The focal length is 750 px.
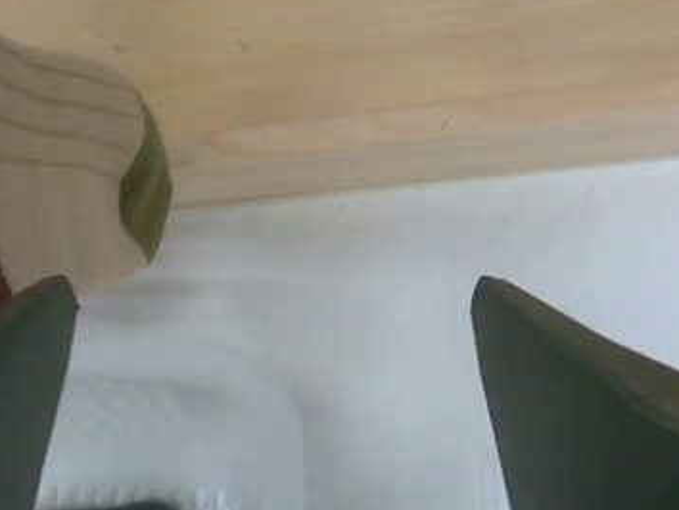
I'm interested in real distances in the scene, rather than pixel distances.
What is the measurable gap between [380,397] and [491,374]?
20.8cm

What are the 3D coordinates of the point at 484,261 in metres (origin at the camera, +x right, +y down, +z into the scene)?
(0.070, 0.003, 0.371)

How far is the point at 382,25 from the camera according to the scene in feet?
1.393

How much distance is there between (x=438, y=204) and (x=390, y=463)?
0.126 meters

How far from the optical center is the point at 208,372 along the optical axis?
1.186ft

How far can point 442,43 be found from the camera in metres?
0.416

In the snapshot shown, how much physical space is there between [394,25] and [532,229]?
139 mm

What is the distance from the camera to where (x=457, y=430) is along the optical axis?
1.127ft

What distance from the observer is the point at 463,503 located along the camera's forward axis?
333 mm

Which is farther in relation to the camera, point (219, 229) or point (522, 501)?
point (219, 229)

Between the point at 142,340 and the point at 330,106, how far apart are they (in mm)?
156

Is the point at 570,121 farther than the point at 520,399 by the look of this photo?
Yes

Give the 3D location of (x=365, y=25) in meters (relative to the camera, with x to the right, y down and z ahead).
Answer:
(0.016, -0.128, 0.426)

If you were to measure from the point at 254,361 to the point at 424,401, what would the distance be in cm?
8.0

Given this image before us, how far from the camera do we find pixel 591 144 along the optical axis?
359 mm

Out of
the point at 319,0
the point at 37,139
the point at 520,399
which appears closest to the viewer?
the point at 520,399

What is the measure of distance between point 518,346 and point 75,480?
0.279 m

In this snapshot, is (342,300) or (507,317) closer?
(507,317)

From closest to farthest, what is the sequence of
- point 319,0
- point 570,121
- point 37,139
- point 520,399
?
1. point 520,399
2. point 37,139
3. point 570,121
4. point 319,0

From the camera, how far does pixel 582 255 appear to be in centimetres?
36.8

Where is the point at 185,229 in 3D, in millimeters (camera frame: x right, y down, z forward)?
(-79, -14, 394)

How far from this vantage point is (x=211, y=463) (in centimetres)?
34.4

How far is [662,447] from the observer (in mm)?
84
